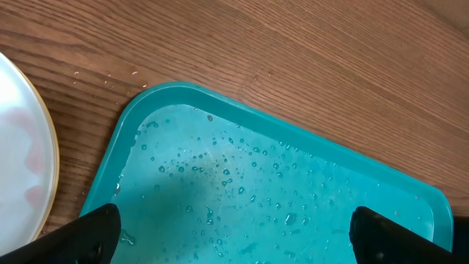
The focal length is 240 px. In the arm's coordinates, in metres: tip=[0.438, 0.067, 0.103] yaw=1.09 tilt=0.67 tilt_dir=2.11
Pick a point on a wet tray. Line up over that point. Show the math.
Wet tray: at (235, 190)
Spot straight below the gripper: (184, 186)
Gap right in the image ≈ 0.045 m
Gap up in the image ≈ -0.005 m
Image right, in the arm's axes = (cos(yaw), sin(yaw)) = (cos(1.09), sin(1.09)) = (0.462, 0.887)
Image up, in the arm's axes = (-sin(yaw), cos(yaw)) = (-0.887, 0.462)
Move = gap right * image right + gap up * image up = 0.045 * (0.462, 0.887) + (-0.005) * (-0.887, 0.462) = (0.025, 0.038) m
Goal = tip + move = (0.438, 0.067) + (0.025, 0.038) = (0.463, 0.105) m
Length of the move = sqrt(0.025^2 + 0.038^2) = 0.045 m
Already lined up (within 0.02 m)? 0.045 >= 0.02, so no
